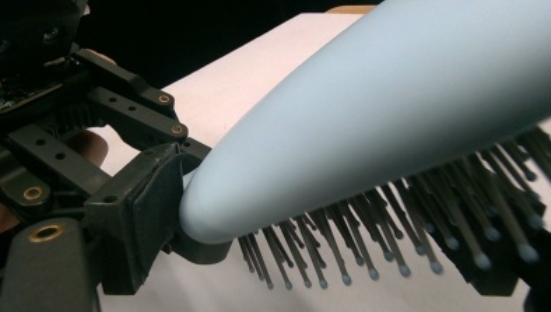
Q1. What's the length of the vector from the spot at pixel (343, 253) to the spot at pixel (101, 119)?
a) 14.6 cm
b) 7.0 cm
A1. a

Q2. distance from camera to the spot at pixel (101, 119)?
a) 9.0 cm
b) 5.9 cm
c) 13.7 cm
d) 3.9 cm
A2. c

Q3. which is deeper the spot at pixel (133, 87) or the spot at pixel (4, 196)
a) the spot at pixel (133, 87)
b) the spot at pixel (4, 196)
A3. a

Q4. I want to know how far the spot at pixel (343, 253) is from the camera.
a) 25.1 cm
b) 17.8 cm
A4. b

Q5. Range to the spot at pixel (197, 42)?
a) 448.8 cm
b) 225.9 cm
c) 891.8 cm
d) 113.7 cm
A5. d

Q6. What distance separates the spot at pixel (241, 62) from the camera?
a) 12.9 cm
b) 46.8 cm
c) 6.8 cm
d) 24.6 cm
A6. b

